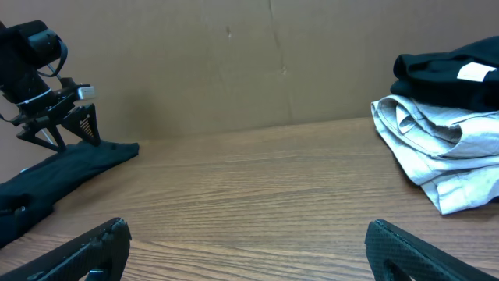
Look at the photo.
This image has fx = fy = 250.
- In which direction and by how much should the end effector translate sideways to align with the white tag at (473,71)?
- 26.6 centimeters to the right
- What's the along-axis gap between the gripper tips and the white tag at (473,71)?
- approx. 23.3 centimeters
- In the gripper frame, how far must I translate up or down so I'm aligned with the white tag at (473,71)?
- 2.1 centimeters up
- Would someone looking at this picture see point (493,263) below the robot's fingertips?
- yes
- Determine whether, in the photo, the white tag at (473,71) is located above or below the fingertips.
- above
